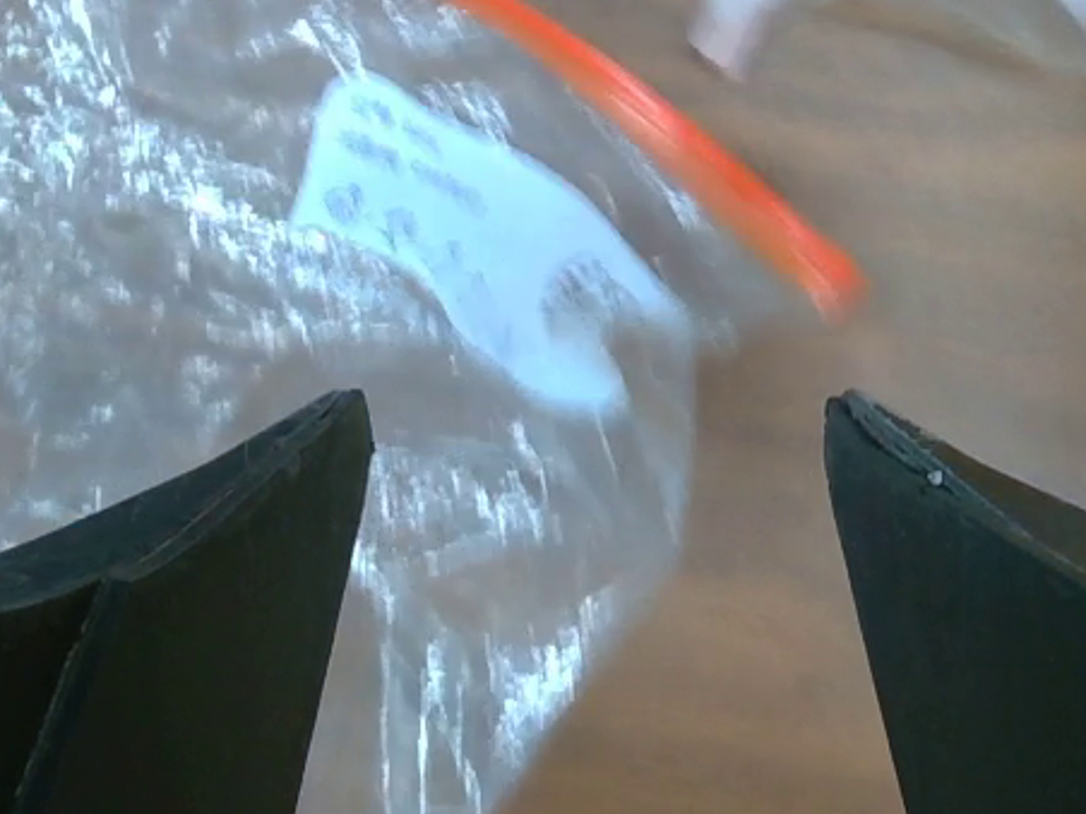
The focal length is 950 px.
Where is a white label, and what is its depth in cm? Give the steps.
Position in the image: (529, 272)
Endpoints: (316, 121), (605, 328)
Size in the image = sqrt((605 - 316)**2 + (328 - 121)**2) = 355 px
Real size ~ 10.6 cm
Distance = focal length * real size / size in the image = 950 * 10.6 / 355 = 28.4 cm
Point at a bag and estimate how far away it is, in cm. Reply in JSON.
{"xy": [248, 159], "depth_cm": 28.9}
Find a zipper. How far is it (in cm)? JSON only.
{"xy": [659, 128], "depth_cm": 27.1}
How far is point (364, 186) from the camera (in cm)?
28.1
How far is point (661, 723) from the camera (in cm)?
29.9
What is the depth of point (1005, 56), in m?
0.256
